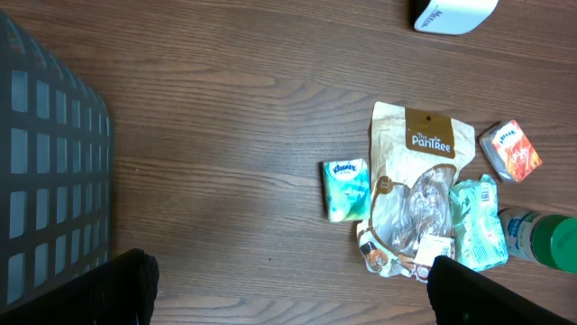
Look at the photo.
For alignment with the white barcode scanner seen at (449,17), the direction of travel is right.
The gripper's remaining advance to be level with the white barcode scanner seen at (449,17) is 356 mm.
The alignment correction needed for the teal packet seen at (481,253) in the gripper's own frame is 256 mm to the right and 205 mm down.
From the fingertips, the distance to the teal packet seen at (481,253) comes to 398 mm.
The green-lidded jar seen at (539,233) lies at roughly 354 mm from the camera.
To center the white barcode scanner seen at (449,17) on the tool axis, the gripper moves 209 mm to the right and 76 mm up.
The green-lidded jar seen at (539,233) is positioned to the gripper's right.
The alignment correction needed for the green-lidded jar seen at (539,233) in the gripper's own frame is 305 mm to the right and 160 mm down.
